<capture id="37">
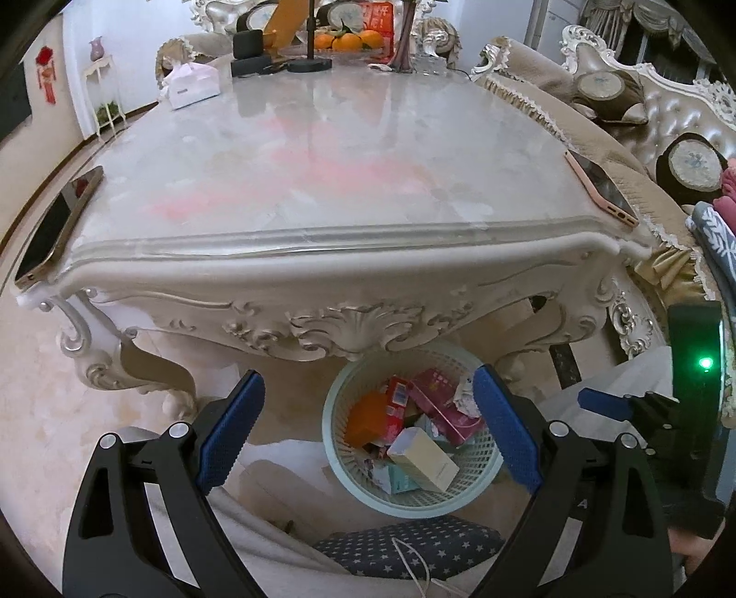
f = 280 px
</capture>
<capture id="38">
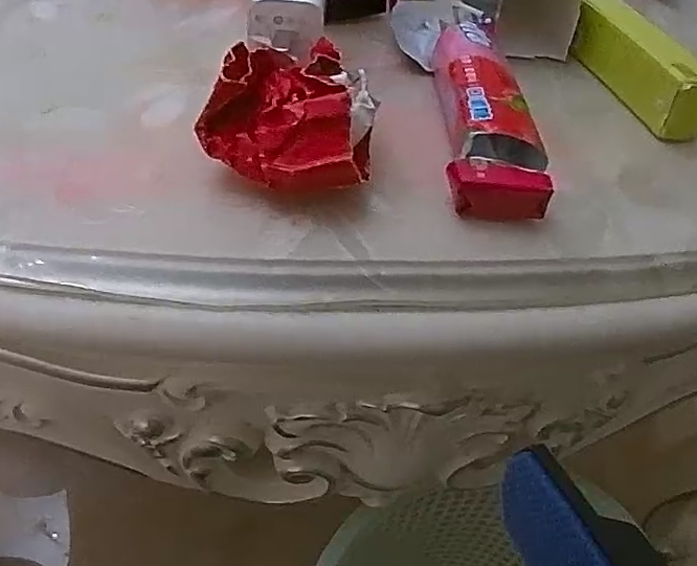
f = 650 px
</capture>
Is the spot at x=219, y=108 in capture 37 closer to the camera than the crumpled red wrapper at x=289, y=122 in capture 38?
no
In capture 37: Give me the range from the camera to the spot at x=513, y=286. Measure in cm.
28.9 cm
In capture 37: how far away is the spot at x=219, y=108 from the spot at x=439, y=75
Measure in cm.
55.3 cm
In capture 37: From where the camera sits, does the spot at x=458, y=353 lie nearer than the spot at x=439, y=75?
yes
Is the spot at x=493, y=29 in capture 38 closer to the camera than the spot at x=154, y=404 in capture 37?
yes
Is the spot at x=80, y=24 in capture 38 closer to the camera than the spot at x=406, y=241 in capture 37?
no
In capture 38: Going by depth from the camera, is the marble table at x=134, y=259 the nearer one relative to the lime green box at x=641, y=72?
yes
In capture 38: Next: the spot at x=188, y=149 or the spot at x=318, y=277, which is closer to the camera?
the spot at x=318, y=277
